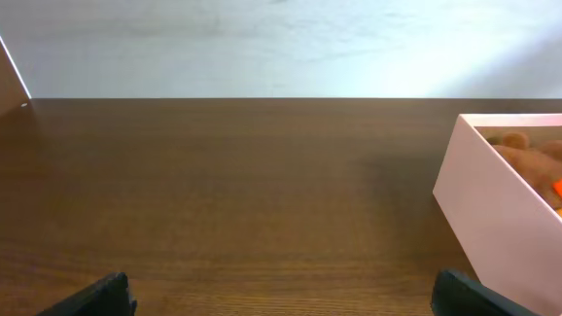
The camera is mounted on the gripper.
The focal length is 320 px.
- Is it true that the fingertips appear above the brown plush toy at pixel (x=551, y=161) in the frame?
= no
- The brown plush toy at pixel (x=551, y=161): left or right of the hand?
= right
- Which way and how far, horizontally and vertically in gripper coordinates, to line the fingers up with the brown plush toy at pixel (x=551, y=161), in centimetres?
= right by 23.6 and down by 3.9
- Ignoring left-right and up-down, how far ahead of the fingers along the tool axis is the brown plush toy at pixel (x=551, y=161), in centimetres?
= 18.5
